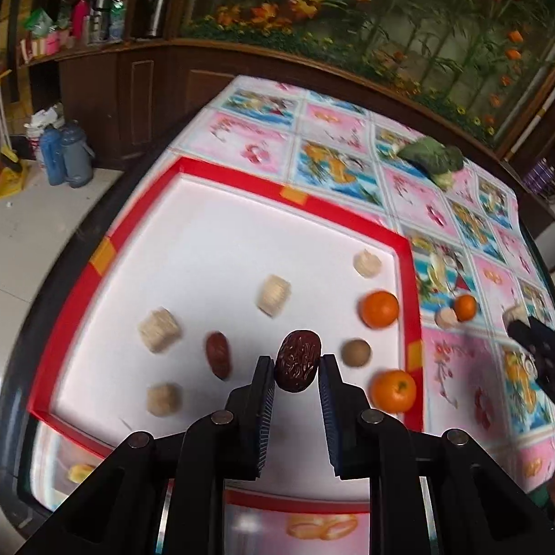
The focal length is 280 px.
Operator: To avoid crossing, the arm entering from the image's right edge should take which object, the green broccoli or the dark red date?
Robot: the green broccoli
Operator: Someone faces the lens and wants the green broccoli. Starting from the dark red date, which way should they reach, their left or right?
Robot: left
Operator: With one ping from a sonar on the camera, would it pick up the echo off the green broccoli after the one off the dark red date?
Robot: yes
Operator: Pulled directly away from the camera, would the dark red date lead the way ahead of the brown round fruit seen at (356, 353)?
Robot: no
